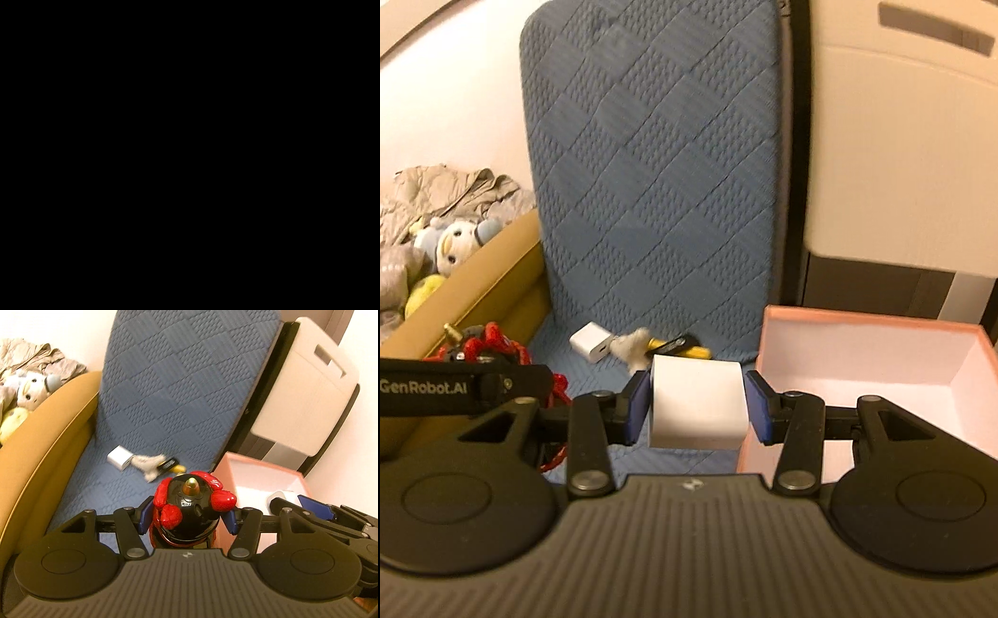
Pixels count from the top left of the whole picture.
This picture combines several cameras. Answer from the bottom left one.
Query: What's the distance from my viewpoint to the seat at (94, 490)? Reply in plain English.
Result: 0.393 m.
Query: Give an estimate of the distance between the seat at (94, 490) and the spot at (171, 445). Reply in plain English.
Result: Roughly 0.245 m.
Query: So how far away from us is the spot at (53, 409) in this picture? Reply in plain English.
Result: 0.298 m, roughly.
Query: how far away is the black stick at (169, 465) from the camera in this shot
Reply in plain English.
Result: About 0.494 m.
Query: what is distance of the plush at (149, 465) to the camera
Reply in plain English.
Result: 0.452 m, roughly.
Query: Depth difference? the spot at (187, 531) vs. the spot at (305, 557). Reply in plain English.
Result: 0.068 m.
